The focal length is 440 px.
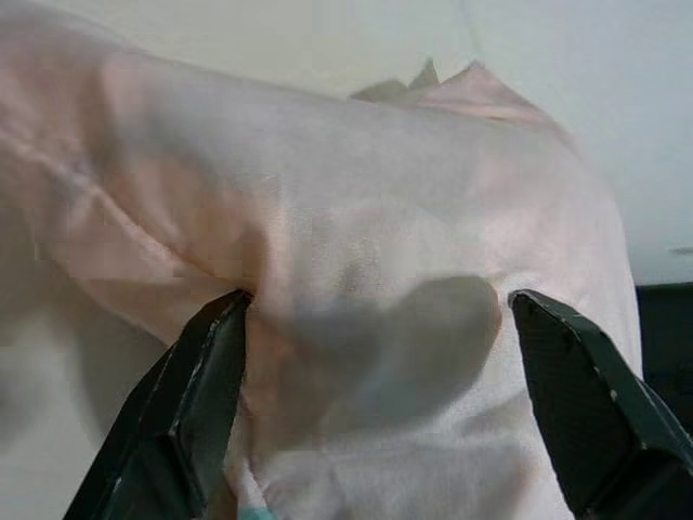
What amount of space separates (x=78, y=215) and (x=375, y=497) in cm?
9.8

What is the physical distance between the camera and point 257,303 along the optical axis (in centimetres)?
9.9

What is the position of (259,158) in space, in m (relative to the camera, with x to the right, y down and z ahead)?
(-0.020, -0.022, 0.098)

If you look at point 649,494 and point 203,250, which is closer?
point 649,494

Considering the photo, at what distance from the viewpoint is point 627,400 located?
0.073 m

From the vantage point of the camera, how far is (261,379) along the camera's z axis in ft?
0.351

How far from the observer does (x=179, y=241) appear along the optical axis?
0.103 m

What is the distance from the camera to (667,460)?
6.4cm

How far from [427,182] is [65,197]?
8.7 centimetres

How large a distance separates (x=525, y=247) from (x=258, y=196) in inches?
3.12

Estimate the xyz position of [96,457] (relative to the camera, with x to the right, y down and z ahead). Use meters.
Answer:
(-0.037, 0.029, 0.064)

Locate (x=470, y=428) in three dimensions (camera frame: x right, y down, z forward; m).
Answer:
(0.031, 0.043, 0.111)

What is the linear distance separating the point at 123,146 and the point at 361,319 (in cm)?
6.6

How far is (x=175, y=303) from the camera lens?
10.7 centimetres

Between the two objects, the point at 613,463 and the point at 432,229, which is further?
the point at 432,229

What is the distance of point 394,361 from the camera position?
10.5cm

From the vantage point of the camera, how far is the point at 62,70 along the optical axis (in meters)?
0.099

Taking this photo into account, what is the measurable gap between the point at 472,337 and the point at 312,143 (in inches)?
2.44

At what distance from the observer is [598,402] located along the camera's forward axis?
7.7 centimetres

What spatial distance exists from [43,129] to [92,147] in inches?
0.45
